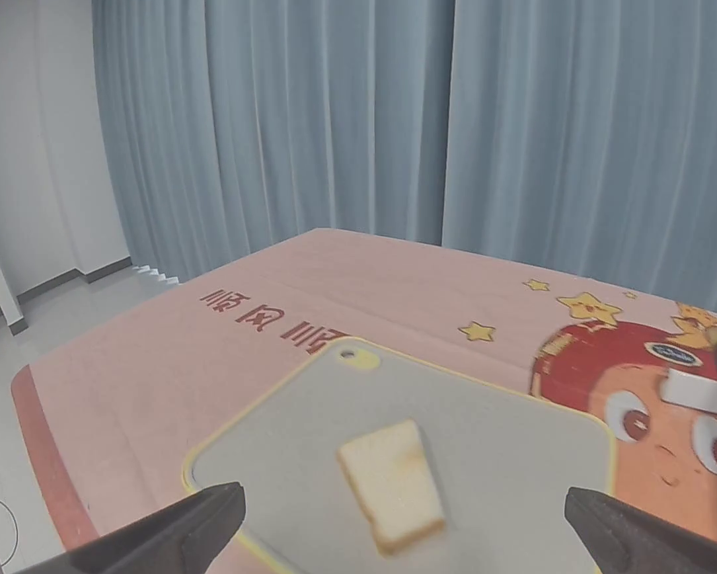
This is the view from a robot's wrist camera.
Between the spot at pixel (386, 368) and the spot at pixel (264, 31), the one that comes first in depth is the spot at pixel (386, 368).
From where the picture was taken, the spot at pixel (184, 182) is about 191.9 cm away.
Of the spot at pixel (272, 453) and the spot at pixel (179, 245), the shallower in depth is the spot at pixel (272, 453).
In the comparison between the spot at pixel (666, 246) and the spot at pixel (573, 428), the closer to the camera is the spot at pixel (573, 428).
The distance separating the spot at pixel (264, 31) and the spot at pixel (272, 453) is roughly 154.9 cm.
